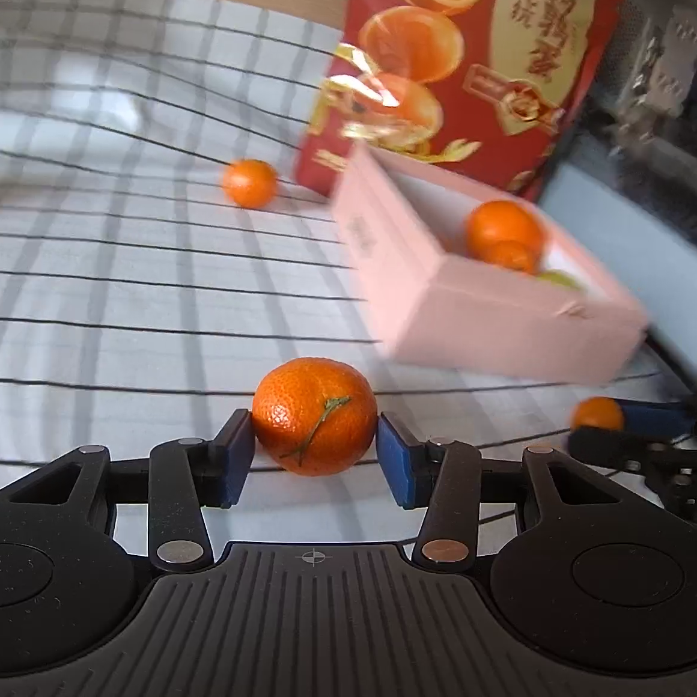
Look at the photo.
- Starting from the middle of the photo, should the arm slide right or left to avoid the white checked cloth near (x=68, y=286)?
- Right.
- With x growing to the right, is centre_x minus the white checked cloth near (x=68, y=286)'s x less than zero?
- No.
